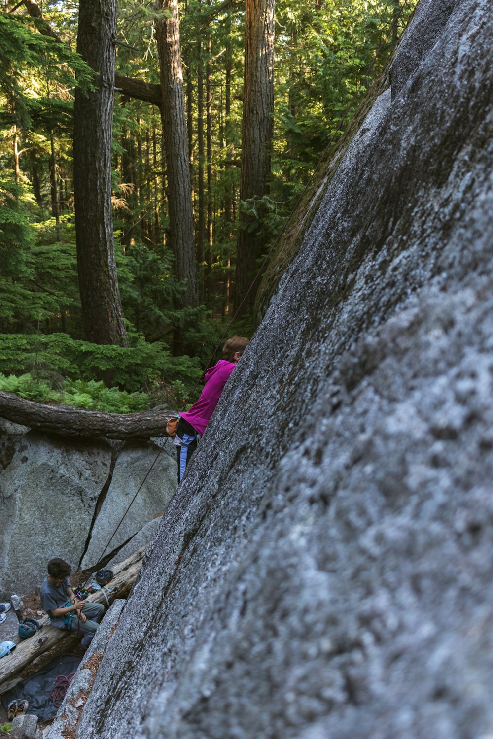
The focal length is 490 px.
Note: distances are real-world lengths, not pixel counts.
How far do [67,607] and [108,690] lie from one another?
2.89 m

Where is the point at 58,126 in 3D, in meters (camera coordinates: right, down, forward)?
(-3.54, -4.59, 9.21)

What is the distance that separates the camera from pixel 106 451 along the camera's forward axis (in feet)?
22.7

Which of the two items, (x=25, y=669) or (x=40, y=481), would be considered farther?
(x=40, y=481)

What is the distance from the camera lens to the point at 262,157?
11680mm

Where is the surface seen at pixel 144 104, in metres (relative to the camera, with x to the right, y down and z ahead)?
(-3.87, -10.08, 18.55)

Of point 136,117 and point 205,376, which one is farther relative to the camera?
point 136,117

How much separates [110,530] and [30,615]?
1.33 metres

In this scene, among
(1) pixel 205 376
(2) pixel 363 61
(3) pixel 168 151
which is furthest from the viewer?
(3) pixel 168 151

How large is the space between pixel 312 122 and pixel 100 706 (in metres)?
10.3

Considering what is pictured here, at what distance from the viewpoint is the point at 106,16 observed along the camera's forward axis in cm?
808

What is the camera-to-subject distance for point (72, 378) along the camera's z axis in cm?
845

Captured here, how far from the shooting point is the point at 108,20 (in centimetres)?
812

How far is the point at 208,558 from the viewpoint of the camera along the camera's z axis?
1.78m

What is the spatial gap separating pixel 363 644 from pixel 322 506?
11.8 inches

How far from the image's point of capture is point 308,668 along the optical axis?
0.89m

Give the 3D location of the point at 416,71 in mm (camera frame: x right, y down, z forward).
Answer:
(849, -1489, 2439)

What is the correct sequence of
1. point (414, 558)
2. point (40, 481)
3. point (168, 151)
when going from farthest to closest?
point (168, 151) > point (40, 481) > point (414, 558)

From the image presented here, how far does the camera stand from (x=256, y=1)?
10.8 meters

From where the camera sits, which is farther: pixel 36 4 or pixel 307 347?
pixel 36 4

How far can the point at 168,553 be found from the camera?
266cm

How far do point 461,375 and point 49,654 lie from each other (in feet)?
19.1

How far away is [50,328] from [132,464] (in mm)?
7479
